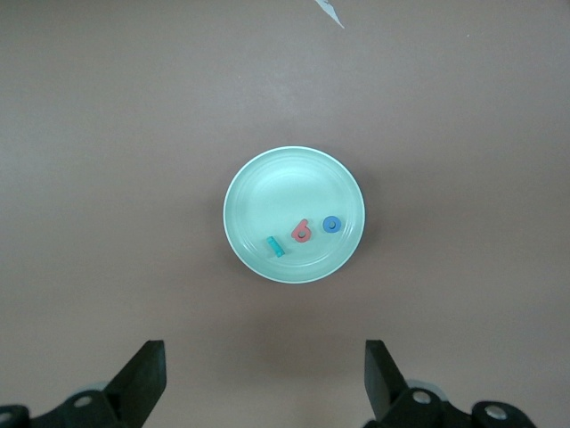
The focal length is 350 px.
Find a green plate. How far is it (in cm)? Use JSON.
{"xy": [288, 186], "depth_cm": 49.5}
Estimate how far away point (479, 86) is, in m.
0.46
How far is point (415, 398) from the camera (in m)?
0.10
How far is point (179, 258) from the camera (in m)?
0.53
